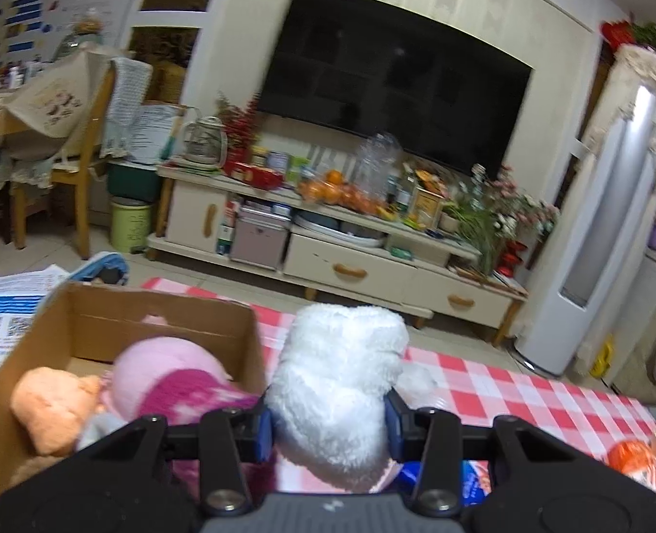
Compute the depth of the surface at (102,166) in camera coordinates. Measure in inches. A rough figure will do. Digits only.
50
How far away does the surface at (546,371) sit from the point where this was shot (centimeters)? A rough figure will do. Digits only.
140
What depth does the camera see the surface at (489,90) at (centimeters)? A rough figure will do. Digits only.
133
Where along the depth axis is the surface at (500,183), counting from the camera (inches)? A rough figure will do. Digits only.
58
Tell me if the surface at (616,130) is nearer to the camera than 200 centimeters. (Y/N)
Y
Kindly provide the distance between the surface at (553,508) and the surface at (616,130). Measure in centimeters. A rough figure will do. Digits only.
168
